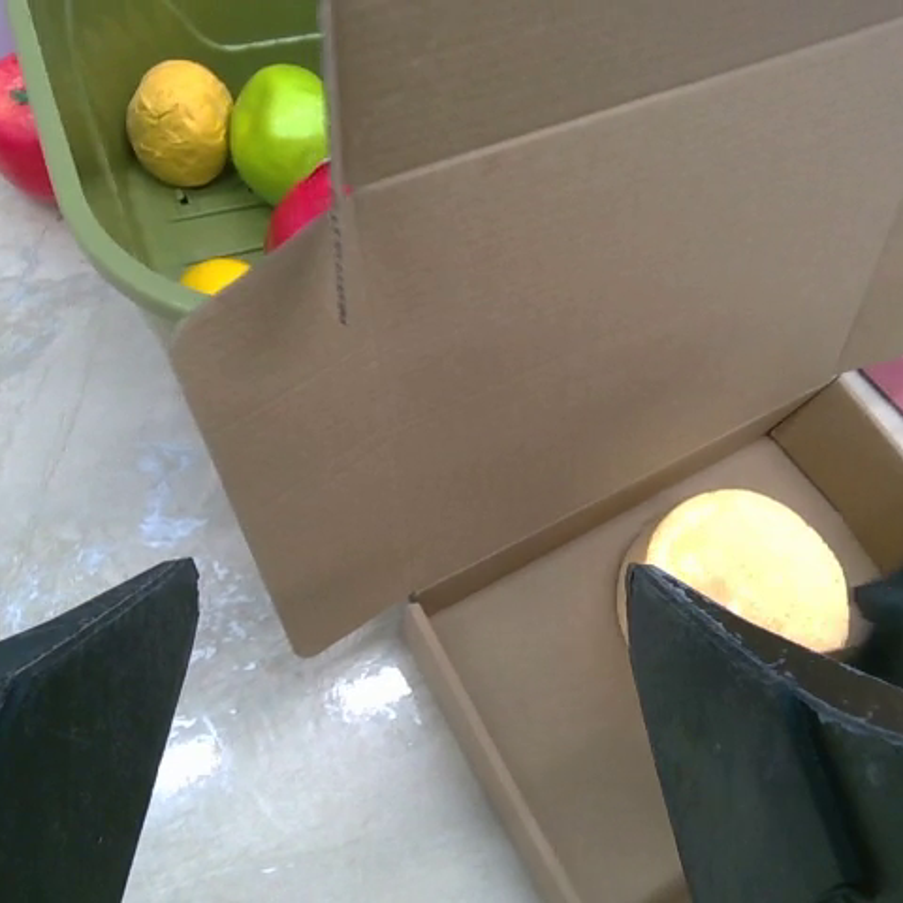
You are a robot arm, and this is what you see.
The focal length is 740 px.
Question: Was the camera aimed too far right to have the small cardboard box at (627, 224) centred?
Answer: No

Question: If each half of the frame held a separate inventory, which half's inventory, right or left, would be missing the green tub at (87, 51)?
Answer: Right

